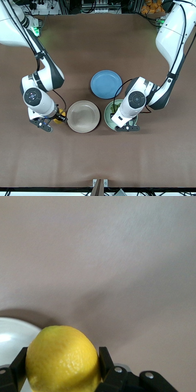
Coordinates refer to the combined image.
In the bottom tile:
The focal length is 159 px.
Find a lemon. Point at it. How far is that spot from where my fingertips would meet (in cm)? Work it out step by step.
Where the fingertips would meet: at (64, 352), depth ≈ 16.4 cm
Lemon: at (62, 358), depth ≈ 11.8 cm
Forward = object depth - fingertip depth = 11.8 - 16.4 = -4.6 cm
Right of the fingertips ≈ 0.1 cm
Down from the fingertips ≈ -1.2 cm
Total distance = sqrt(forward^2 + right^2 + down^2) = sqrt((-4.6)^2 + 0.1^2 + (-1.2)^2) = 4.8 cm
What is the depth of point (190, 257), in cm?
20.8
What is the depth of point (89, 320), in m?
0.227
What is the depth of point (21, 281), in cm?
22.4
